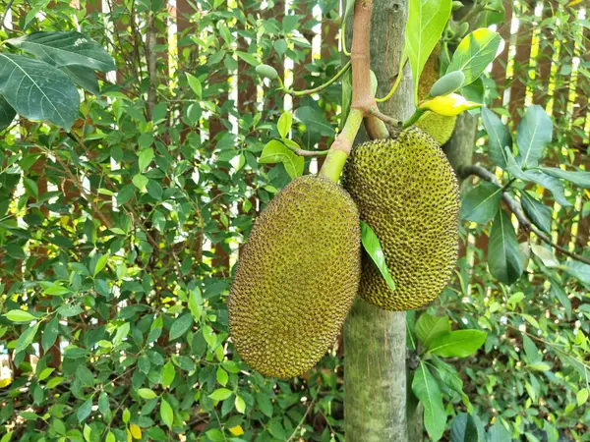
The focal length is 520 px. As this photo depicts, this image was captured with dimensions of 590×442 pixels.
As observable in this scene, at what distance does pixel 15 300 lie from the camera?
1.07m

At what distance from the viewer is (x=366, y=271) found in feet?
1.81

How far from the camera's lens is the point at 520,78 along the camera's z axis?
63.6 inches

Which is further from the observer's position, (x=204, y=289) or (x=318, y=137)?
(x=204, y=289)

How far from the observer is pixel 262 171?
3.40 feet

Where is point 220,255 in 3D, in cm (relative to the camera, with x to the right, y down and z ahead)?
(-20, 9, 142)

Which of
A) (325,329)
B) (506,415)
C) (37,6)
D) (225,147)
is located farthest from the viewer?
(506,415)

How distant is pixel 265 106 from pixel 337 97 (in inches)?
11.2

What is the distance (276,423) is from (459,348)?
0.45 m

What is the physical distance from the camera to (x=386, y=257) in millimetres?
543

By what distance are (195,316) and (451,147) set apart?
1.97ft

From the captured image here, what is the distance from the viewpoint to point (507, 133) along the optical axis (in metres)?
0.82

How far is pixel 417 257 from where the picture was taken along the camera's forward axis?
540mm

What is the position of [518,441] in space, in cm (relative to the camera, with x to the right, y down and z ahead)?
(48, 47, 112)

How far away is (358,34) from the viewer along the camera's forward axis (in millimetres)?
498

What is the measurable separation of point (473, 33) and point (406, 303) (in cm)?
27

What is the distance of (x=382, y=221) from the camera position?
0.53 meters

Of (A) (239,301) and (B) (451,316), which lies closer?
(A) (239,301)

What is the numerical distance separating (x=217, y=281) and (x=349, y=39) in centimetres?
49

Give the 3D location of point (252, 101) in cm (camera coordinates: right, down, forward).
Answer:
(-11, -30, 132)

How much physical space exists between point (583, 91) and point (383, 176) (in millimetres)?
1386

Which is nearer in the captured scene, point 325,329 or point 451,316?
point 325,329

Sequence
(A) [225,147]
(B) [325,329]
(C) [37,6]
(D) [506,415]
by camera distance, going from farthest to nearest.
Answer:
(D) [506,415] > (A) [225,147] > (C) [37,6] > (B) [325,329]
